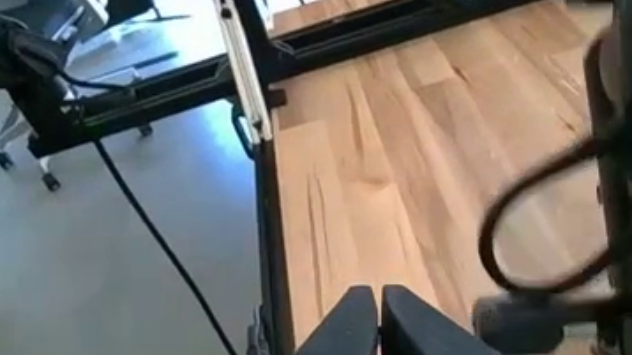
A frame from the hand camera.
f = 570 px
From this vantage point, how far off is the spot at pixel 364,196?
46.0 centimetres
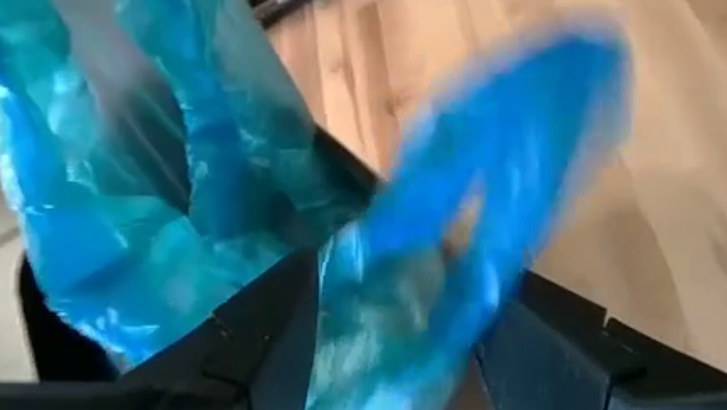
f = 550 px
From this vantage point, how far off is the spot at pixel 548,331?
7.1 centimetres
